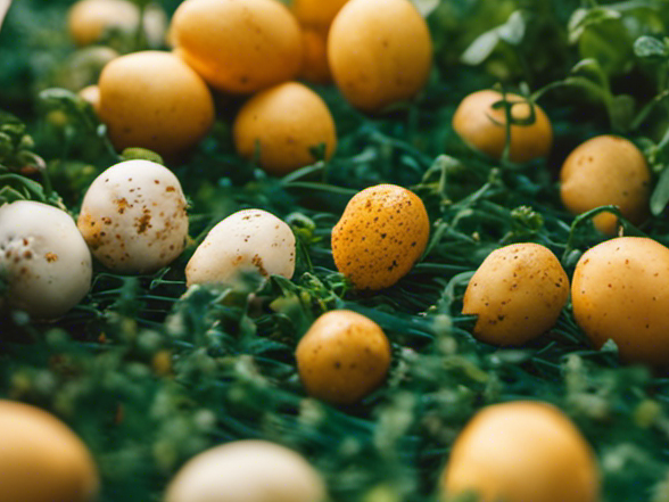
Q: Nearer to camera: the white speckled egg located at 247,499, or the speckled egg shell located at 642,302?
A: white speckled egg
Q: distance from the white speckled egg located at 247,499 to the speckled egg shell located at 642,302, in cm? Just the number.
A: 14.9
